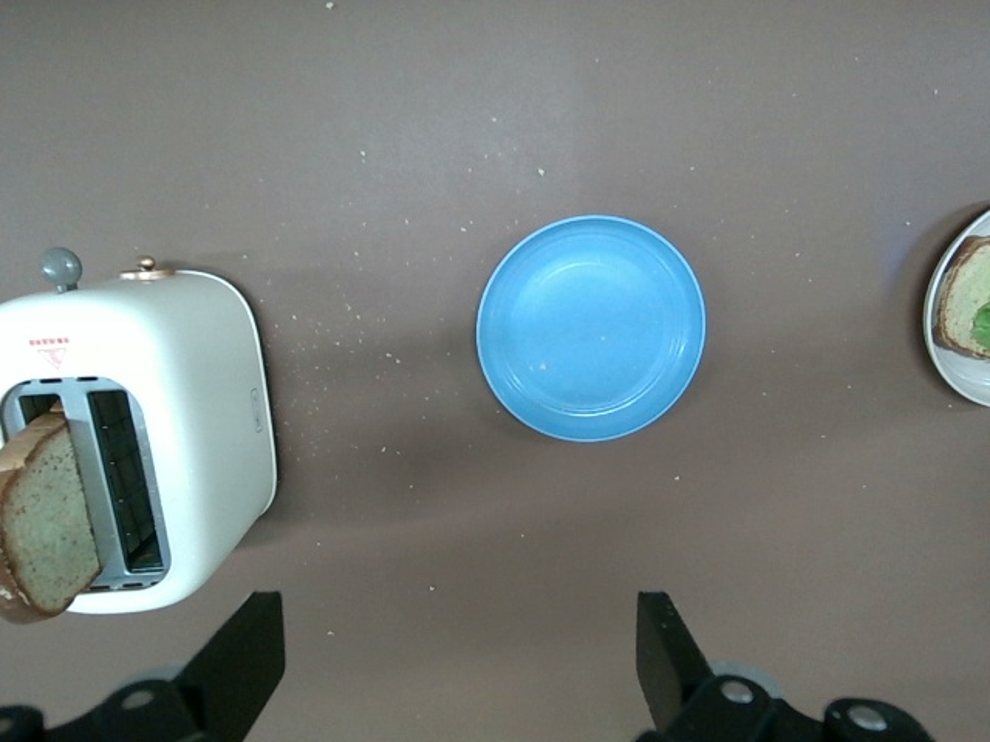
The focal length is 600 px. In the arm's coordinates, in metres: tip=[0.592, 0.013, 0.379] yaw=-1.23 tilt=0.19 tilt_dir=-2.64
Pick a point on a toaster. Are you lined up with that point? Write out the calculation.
Toaster: at (146, 354)
Spot straight below the gripper: (475, 331)
Gap right in the image ≈ -0.202 m
Gap up in the image ≈ 0.022 m, ignoring height (the point only appears below the landing spot because of the viewpoint)
Image right, in the arm's axes = (cos(yaw), sin(yaw)) = (cos(-1.23), sin(-1.23)) = (0.334, -0.942)
Image up, in the arm's axes = (-sin(yaw), cos(yaw)) = (0.942, 0.334)
Move = gap right × image right + gap up × image up = -0.202 × (0.334, -0.942) + 0.022 × (0.942, 0.334) = (-0.047, 0.198) m
Goal = tip + move = (0.592, 0.013) + (-0.047, 0.198) = (0.545, 0.211) m
Length of the move = √((-0.047)² + 0.198²) = 0.204 m
Lined up (within 0.02 m)? 0.204 ≥ 0.02, so no
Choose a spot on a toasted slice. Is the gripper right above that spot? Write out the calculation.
Toasted slice: at (50, 563)
Spot straight below the gripper: (475, 331)
Gap right in the image ≈ -0.254 m
Gap up in the image ≈ -0.093 m
Image right, in the arm's axes = (cos(yaw), sin(yaw)) = (cos(-1.23), sin(-1.23)) = (0.334, -0.942)
Image up, in the arm's axes = (-sin(yaw), cos(yaw)) = (0.942, 0.334)
Move = gap right × image right + gap up × image up = -0.254 × (0.334, -0.942) + (-0.093) × (0.942, 0.334) = (-0.172, 0.208) m
Goal = tip + move = (0.592, 0.013) + (-0.172, 0.208) = (0.420, 0.221) m
Length of the move = √((-0.172)² + 0.208²) = 0.270 m
Lined up (within 0.02 m)? 0.270 ≥ 0.02, so no
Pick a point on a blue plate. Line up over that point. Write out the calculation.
Blue plate: at (593, 308)
Spot straight below the gripper: (475, 331)
Gap right in the image ≈ 0.104 m
Gap up in the image ≈ 0.019 m
Image right, in the arm's axes = (cos(yaw), sin(yaw)) = (cos(-1.23), sin(-1.23)) = (0.334, -0.942)
Image up, in the arm's axes = (-sin(yaw), cos(yaw)) = (0.942, 0.334)
Move = gap right × image right + gap up × image up = 0.104 × (0.334, -0.942) + 0.019 × (0.942, 0.334) = (0.053, -0.092) m
Goal = tip + move = (0.592, 0.013) + (0.053, -0.092) = (0.645, -0.079) m
Length of the move = √(0.053² + (-0.092)²) = 0.106 m
Lined up already (within 0.02 m)? 0.106 ≥ 0.02, so no
